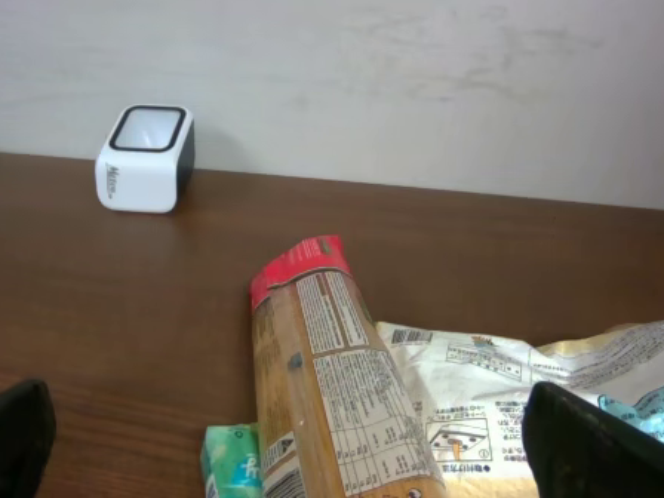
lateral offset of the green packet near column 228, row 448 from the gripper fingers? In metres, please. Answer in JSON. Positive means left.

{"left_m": 0.031}

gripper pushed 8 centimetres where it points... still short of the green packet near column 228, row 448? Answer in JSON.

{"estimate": true}

